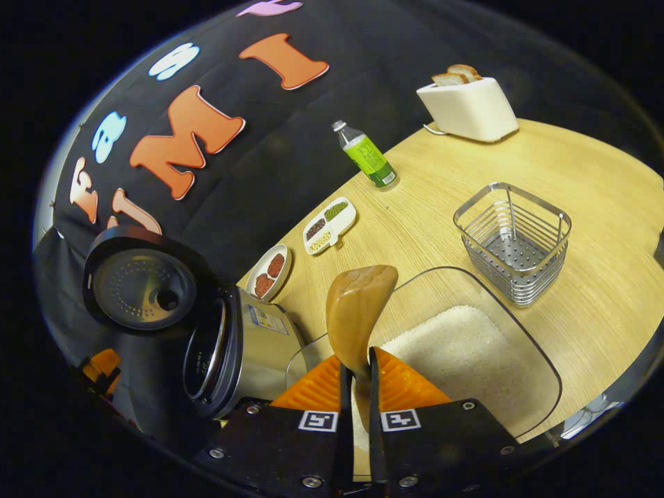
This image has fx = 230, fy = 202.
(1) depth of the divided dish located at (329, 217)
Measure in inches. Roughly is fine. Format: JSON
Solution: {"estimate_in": 22}
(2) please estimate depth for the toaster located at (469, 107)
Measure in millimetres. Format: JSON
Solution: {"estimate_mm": 273}
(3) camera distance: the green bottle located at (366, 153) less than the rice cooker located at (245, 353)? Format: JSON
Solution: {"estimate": false}
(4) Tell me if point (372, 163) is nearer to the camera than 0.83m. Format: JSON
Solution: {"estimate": true}
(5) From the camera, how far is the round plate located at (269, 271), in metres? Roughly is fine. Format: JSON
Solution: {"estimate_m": 0.61}
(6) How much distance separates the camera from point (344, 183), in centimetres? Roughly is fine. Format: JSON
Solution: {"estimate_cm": 70}
